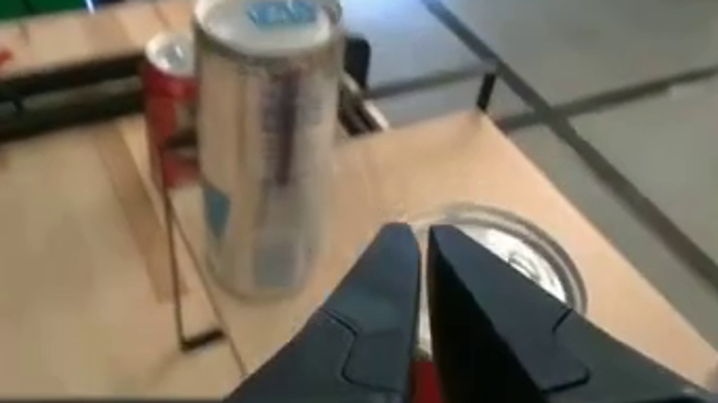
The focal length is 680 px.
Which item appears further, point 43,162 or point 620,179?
point 620,179

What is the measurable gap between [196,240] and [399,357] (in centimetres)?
27.8

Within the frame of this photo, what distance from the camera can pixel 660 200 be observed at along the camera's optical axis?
184.5 cm

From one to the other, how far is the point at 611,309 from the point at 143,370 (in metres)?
0.289

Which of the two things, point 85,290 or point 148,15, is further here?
point 148,15

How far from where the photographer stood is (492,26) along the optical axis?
95.60 inches

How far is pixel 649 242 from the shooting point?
1.730 m

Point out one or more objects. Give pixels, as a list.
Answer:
- cola can (511, 259)

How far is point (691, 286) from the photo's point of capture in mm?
1640

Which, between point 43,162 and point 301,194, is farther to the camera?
point 43,162

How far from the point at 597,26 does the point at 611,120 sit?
59.0 cm

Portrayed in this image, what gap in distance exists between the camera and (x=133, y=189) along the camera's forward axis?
554mm

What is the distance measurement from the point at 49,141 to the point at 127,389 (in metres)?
0.255

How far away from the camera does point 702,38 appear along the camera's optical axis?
2.498 meters

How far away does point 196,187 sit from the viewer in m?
0.358

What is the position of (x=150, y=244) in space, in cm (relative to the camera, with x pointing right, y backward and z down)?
(-15.7, -51.8, 3.1)

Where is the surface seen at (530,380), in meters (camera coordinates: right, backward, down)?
(0.015, -0.062, 0.016)

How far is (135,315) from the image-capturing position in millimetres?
473
